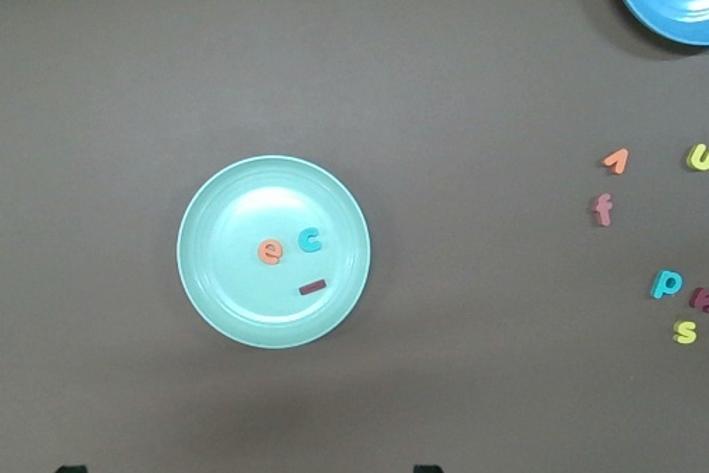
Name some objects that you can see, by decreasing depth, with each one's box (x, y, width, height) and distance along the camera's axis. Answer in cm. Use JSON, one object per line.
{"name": "blue letter p", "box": [651, 270, 33, 29], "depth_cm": 58.1}
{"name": "blue plate", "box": [177, 155, 193, 194], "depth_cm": 57.4}
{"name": "blue letter c", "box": [298, 227, 24, 26], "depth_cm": 57.4}

